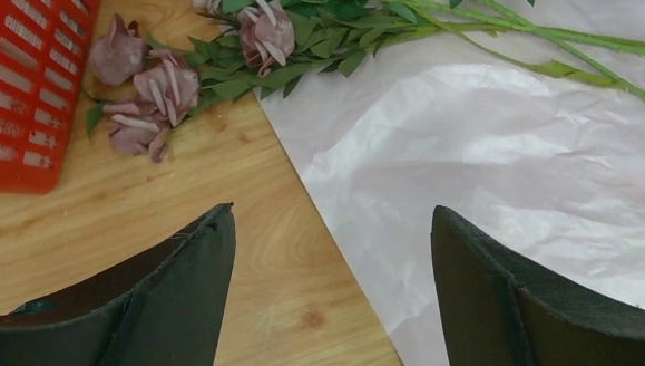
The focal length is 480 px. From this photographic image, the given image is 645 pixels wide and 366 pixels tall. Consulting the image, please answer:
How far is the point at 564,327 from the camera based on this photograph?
64 mm

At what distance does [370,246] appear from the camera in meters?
0.349

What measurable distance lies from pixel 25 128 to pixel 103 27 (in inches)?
4.83

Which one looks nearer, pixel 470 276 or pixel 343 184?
pixel 470 276

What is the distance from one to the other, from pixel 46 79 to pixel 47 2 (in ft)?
0.162

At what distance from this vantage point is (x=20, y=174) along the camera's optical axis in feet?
1.008

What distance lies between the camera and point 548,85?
14.27 inches

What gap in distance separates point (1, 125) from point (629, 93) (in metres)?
0.432

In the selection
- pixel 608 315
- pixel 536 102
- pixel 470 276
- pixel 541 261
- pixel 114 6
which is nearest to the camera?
pixel 608 315

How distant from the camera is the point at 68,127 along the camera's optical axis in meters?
0.358

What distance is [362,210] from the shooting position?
1.160ft

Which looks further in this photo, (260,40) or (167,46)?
(167,46)

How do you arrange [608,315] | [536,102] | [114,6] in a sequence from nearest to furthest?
[608,315]
[536,102]
[114,6]

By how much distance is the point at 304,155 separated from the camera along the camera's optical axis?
1.181ft

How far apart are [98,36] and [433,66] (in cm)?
26.7

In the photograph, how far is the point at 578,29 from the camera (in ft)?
1.214

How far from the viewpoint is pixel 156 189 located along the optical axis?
0.361m

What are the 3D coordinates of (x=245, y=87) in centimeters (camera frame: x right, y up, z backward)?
(-5.3, 6.6, -33.3)

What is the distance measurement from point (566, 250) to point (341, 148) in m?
0.175

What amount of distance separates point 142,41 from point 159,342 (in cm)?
31.1

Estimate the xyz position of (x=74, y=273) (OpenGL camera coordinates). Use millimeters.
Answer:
(-178, -65, -353)

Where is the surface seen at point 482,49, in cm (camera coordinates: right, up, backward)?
(12.3, 10.2, -36.1)

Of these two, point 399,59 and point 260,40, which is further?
point 399,59
